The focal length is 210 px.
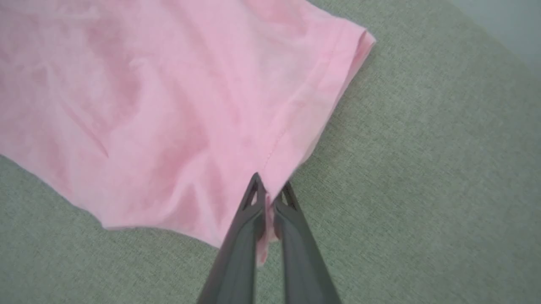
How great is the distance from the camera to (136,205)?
0.436 feet

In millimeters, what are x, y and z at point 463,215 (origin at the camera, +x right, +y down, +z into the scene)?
(137, 46, 142)

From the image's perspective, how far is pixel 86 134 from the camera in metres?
0.138

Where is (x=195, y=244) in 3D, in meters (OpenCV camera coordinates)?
(-0.050, 0.063, 0.139)

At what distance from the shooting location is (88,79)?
0.140m

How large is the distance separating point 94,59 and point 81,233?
122 mm

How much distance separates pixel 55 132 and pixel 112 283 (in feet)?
0.365

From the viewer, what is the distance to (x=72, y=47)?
0.141 meters

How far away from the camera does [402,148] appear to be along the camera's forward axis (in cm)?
14.8

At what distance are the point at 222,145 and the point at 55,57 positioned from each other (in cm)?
13.7

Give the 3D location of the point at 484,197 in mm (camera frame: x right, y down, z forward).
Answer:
(154, 33, 142)

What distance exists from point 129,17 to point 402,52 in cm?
20.1

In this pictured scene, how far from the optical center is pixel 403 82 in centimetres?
15.2

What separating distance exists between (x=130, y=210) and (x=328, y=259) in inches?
5.29

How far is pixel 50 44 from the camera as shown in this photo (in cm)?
14.0

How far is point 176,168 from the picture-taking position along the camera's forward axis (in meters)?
0.137

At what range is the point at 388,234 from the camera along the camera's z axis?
14.3 centimetres

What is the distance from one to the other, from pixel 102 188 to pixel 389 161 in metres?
0.197
